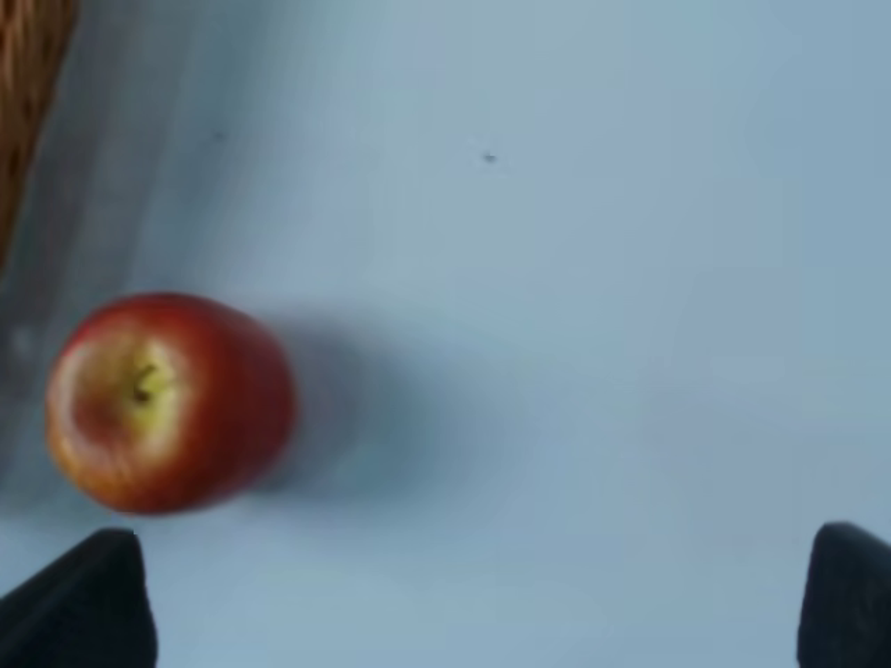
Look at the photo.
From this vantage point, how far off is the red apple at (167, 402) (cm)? Roughly 27.1 centimetres.
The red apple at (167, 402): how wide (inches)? Approximately 3.3 inches.
